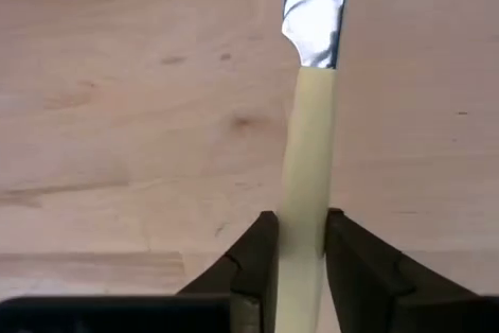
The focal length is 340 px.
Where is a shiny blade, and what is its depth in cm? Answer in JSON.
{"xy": [316, 17], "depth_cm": 9.8}
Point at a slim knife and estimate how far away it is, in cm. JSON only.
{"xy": [306, 133], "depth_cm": 9.9}
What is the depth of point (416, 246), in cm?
16.1
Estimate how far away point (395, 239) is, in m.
0.162
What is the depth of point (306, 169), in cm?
9.8
